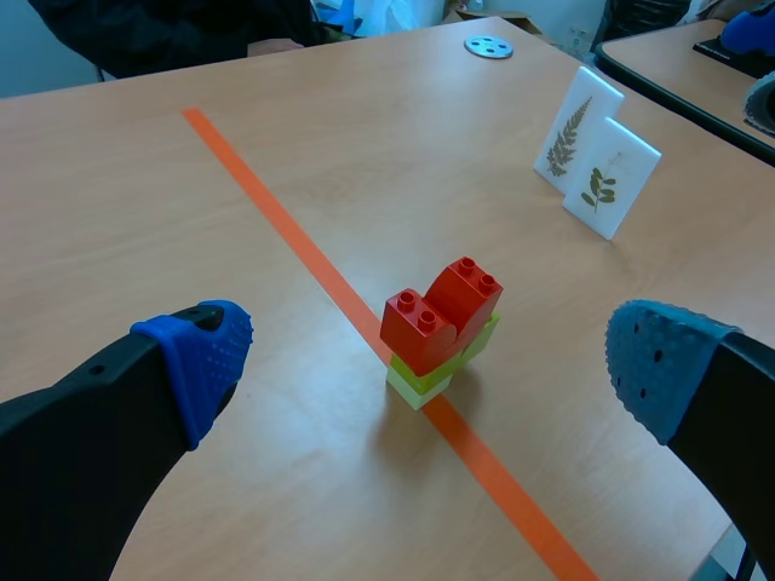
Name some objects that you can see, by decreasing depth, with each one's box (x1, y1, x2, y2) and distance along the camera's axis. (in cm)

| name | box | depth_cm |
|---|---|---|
| blue round disc | [464, 35, 513, 59] | 67.4 |
| white tile with leaf | [563, 119, 661, 240] | 42.5 |
| white tile with leaf | [534, 67, 624, 195] | 42.1 |
| red and green toy block | [380, 257, 503, 410] | 24.5 |

